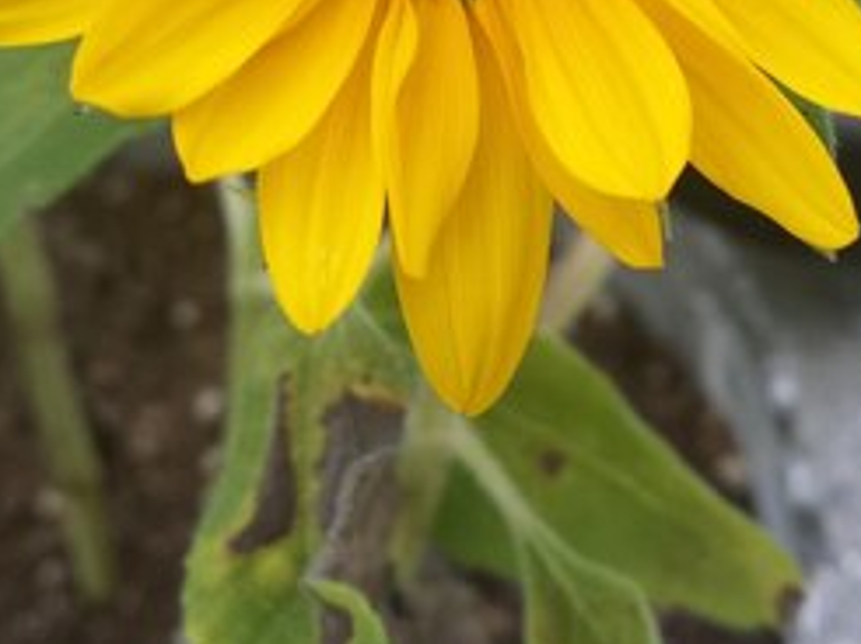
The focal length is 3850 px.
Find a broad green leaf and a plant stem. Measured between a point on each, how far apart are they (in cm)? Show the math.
Broad green leaf: at (278, 554), depth ≈ 47.7 cm
Plant stem: at (57, 407), depth ≈ 62.8 cm
Gap across the image ≈ 4.3 cm
Depth gap = 62.8 − 47.7 = 15.1 cm
Distance = √(gap across the image² + depth gap²) = √(4.3² + 15.1²) = 15.7 cm
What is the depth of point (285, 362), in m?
0.484
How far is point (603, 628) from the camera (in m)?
0.517
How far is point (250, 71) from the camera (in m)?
0.417
